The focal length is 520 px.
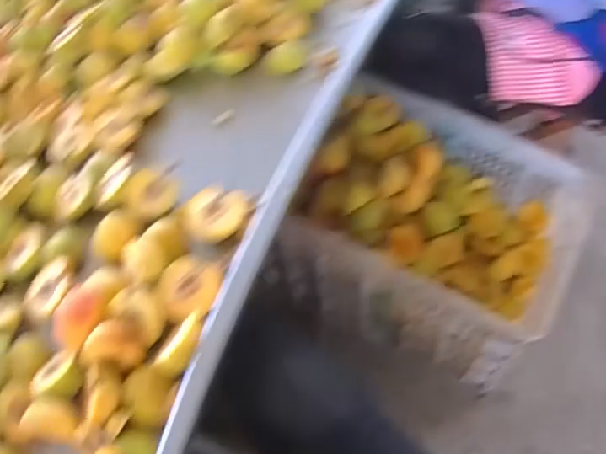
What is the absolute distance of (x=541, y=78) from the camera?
0.766 m

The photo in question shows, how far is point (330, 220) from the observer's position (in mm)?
821

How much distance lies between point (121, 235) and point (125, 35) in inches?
14.89

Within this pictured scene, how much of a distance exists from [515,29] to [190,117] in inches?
20.93

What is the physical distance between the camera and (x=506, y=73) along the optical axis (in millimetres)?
786

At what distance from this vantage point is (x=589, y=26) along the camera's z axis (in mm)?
706

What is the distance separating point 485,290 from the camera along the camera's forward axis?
32.22 inches

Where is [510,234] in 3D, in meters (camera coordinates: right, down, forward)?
(0.370, 0.007, 0.879)

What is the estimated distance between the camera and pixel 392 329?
31.82 inches

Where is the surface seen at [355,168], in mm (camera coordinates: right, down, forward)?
(84, -98, 854)

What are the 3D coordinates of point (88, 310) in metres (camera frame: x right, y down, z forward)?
(-0.224, 0.075, 0.497)

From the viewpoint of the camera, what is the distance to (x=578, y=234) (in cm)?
72.3

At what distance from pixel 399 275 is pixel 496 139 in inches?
14.73

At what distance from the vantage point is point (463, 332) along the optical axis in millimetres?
748

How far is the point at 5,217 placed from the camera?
23.05 inches
